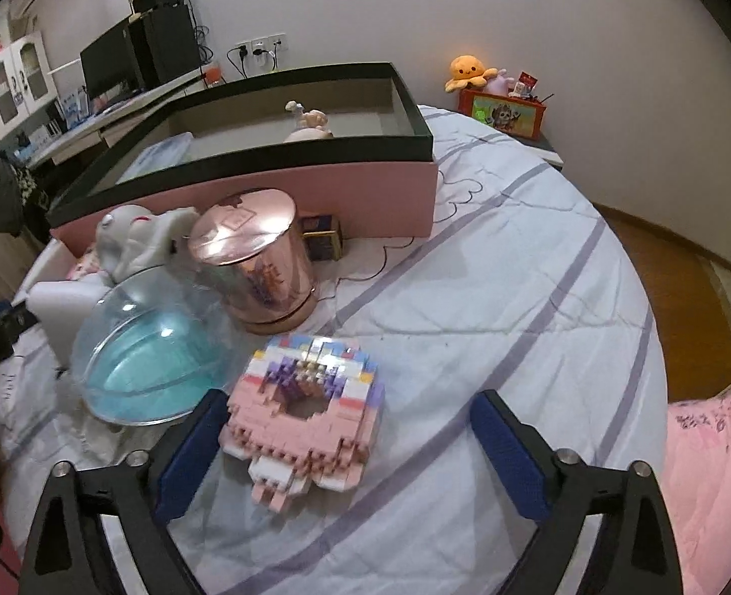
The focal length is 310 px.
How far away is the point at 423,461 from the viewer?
0.10m

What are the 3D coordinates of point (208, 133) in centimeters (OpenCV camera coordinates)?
(-18.2, -19.5, 29.5)

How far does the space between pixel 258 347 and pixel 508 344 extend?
4.19 inches

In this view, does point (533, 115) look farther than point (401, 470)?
Yes

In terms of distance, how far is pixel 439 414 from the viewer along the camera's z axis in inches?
4.13

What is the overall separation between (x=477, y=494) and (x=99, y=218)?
0.25m

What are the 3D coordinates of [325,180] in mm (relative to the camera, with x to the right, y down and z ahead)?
(-18, -56, 139)

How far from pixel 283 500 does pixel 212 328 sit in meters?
0.07

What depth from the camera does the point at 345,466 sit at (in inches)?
3.17

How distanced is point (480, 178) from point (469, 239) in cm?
7.1

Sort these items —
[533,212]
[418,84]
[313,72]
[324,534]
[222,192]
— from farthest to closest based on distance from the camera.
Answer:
[418,84], [313,72], [533,212], [222,192], [324,534]

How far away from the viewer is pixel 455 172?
0.21 metres

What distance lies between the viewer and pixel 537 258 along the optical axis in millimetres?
151

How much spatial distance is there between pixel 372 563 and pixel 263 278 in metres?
0.11

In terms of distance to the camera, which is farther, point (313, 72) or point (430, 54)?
point (430, 54)

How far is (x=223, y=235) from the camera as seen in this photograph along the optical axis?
0.11 metres

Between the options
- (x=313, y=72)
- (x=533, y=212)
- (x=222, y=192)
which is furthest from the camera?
(x=313, y=72)

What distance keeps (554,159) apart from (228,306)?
1.15 m

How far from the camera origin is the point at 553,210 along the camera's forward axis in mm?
179

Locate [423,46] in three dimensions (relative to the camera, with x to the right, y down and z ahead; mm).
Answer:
(247, -1005, 929)

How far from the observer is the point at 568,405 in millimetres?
101

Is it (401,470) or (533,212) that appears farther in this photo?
(533,212)

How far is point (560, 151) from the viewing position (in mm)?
1143
